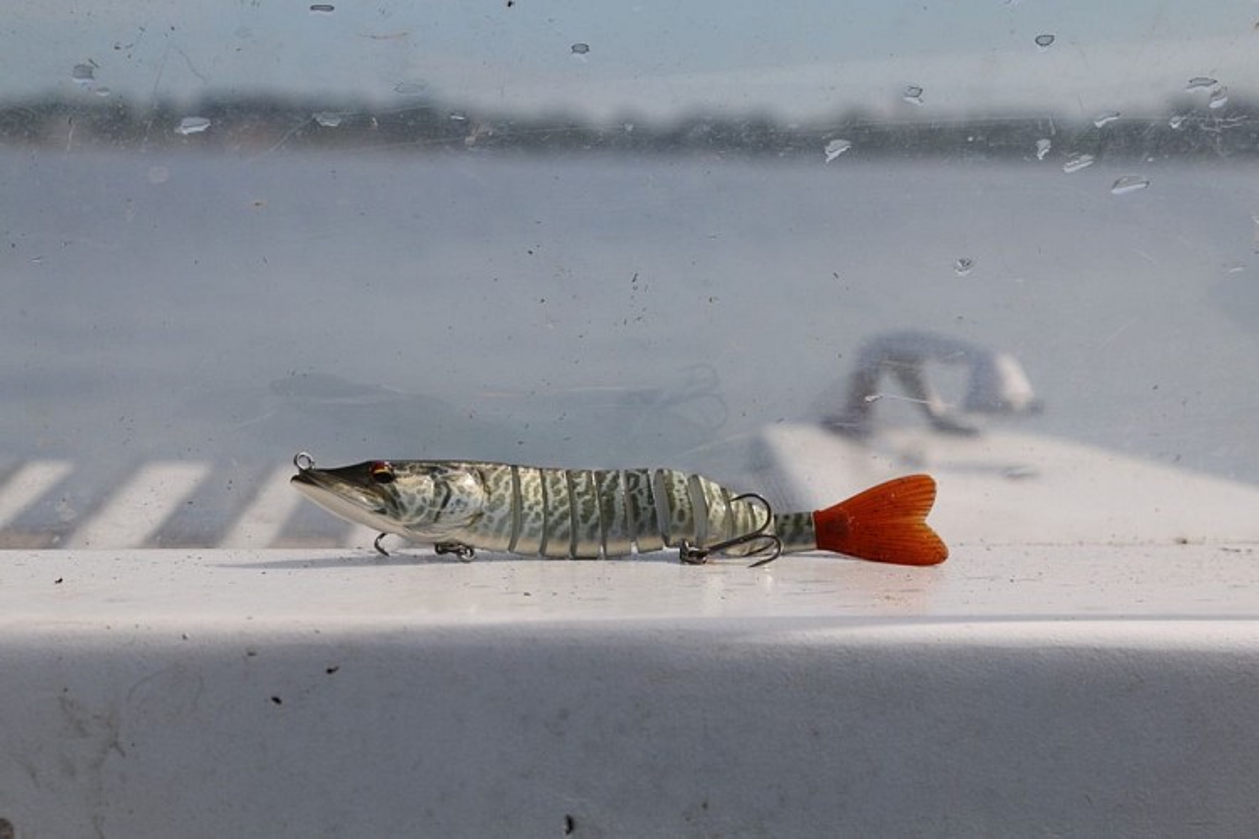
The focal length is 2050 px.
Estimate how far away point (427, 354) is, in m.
0.498
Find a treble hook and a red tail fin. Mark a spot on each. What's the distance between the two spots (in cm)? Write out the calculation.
Treble hook: pixel (737, 541), depth ~ 43.5 cm
Red tail fin: pixel (885, 524), depth ~ 44.2 cm
Offset across the image ~ 3.2 cm
Depth offset = 44.2 - 43.5 = 0.7 cm
Straight-line distance = sqrt(offset across the image**2 + depth offset**2) = sqrt(3.2**2 + 0.7**2) = 3.3 cm
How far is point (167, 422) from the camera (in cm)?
49.6
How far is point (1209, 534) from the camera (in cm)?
49.8
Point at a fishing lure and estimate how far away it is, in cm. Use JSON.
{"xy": [613, 512], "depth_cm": 43.4}
